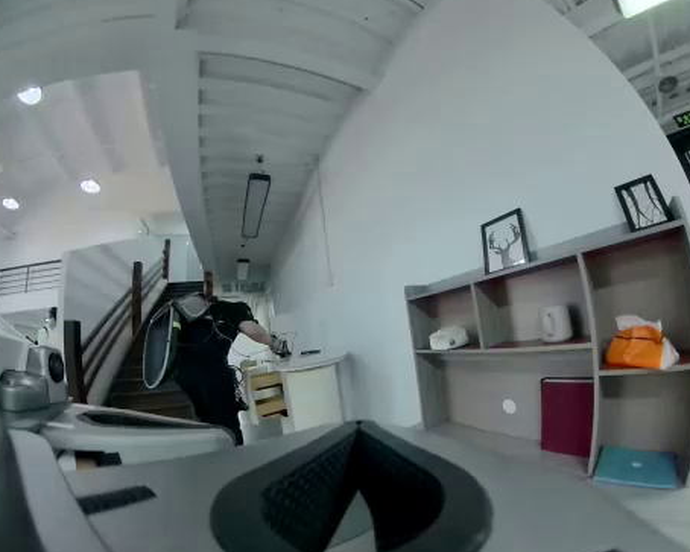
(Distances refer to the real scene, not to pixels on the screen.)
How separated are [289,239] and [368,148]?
210.5 cm

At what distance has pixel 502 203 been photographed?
2.200ft

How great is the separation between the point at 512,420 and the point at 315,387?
962 millimetres

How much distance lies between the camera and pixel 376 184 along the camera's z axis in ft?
4.459

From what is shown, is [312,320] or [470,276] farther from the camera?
[312,320]

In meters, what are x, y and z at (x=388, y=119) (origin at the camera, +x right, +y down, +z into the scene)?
(0.239, -0.944, 1.258)

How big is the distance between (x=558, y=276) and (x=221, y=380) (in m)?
1.774

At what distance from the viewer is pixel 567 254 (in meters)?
0.395

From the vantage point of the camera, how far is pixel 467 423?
0.720 metres

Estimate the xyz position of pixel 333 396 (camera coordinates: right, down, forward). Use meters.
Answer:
(-0.075, 0.684, 1.204)

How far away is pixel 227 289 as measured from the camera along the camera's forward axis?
17.463 ft

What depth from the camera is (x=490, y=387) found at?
661 millimetres

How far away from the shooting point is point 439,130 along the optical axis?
91.4 cm

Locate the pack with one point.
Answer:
(636,345)

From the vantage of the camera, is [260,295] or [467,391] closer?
[467,391]

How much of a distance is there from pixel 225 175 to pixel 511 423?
295.5cm

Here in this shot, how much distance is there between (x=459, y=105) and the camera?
0.808 m

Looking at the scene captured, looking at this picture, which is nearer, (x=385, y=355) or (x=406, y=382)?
(x=406, y=382)
